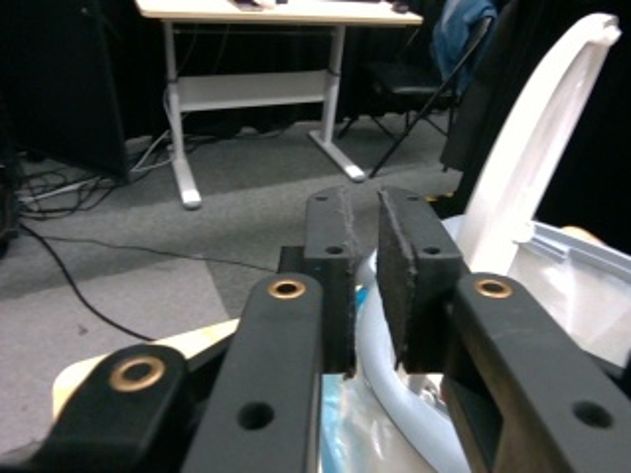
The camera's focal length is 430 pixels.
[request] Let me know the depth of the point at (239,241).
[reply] 163 cm.
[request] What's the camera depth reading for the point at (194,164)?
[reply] 201 cm.
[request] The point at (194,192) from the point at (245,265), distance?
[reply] 45 cm.
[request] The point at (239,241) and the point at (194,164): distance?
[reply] 59 cm.
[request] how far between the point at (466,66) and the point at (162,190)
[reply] 142 cm.
